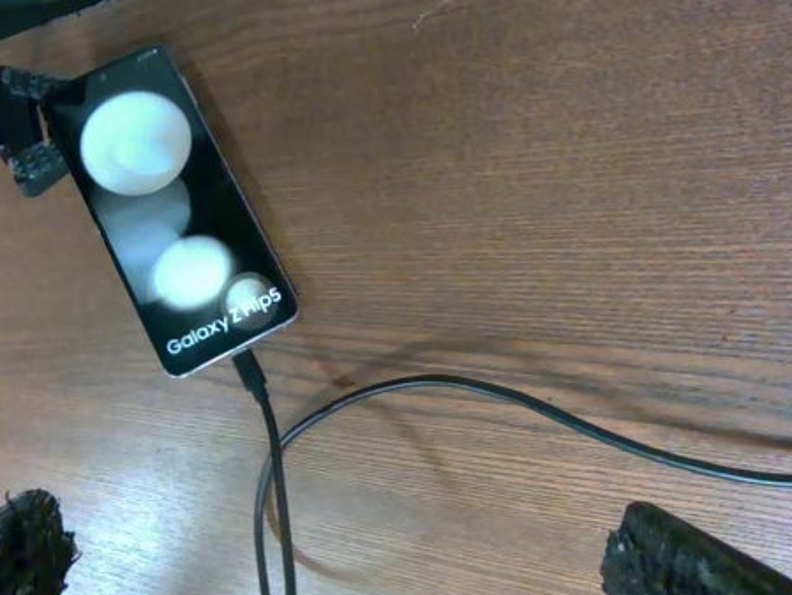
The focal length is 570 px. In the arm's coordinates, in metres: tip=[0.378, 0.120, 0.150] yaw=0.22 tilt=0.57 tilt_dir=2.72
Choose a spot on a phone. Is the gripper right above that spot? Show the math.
Phone: at (201, 274)
Where the gripper would land: (522, 368)
Offset right in the image ≈ -0.149 m
Offset up in the image ≈ 0.035 m
Image right, in the arm's axes = (cos(yaw), sin(yaw)) = (cos(0.22), sin(0.22)) = (0.976, 0.218)
Image up, in the arm's axes = (-sin(yaw), cos(yaw)) = (-0.218, 0.976)
Move = offset right × image right + offset up × image up = -0.149 × (0.976, 0.218) + 0.035 × (-0.218, 0.976) = (-0.153, 0.002) m
New position = tip + move = (0.378, 0.120) + (-0.153, 0.002) = (0.225, 0.122) m
Length of the move = √((-0.153)² + 0.002²) = 0.153 m
Lined up (within 0.02 m)? 0.153 ≥ 0.02, so no
